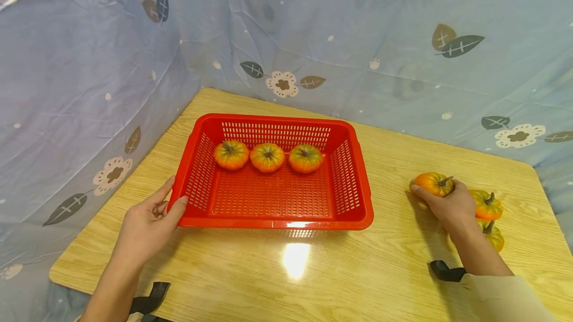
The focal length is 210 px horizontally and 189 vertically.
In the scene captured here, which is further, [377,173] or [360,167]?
[377,173]

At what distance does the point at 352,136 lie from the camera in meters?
0.457

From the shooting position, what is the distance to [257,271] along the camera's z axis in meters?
0.391

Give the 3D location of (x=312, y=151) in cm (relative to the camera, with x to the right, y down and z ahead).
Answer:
(6.3, -2.6, 48.3)

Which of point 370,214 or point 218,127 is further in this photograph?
point 218,127

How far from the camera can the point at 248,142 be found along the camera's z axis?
0.498 m

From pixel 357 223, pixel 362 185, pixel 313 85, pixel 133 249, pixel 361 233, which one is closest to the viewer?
pixel 133 249

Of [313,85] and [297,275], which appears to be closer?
[297,275]

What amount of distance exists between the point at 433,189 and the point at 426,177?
36 millimetres

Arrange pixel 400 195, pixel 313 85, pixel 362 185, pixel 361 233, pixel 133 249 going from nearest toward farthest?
1. pixel 133 249
2. pixel 362 185
3. pixel 361 233
4. pixel 400 195
5. pixel 313 85

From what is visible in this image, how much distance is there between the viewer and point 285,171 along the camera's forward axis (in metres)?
0.501

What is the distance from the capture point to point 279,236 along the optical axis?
16.85 inches

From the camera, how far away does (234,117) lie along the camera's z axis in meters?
0.455

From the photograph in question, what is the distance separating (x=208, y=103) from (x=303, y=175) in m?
0.371

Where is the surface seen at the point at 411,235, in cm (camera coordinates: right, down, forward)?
(27.1, 17.6, 44.9)

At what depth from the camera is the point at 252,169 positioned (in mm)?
499

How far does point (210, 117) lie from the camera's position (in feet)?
1.468

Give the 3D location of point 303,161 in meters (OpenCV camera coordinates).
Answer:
(0.039, 0.001, 0.469)

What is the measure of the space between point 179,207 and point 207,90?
1.474 feet

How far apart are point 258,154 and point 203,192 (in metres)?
0.145

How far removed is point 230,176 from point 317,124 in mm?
243

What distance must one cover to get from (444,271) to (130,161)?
667mm

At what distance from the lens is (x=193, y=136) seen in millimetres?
422
